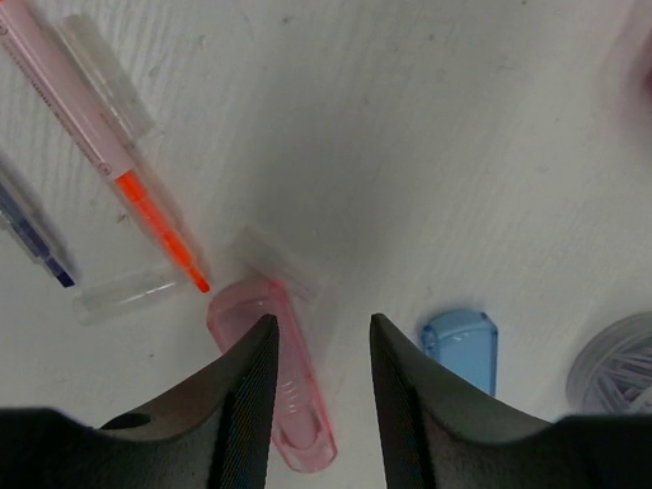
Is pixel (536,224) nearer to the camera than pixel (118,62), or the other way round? Pixel (118,62).
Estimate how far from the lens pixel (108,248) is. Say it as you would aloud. Fifteen centimetres.
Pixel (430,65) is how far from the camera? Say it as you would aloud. Fifteen centimetres.
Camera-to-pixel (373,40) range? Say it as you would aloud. Fourteen centimetres.
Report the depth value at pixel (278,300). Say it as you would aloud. Sixteen centimetres.
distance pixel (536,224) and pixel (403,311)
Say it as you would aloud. Six centimetres.
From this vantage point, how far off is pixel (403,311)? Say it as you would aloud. Eighteen centimetres.
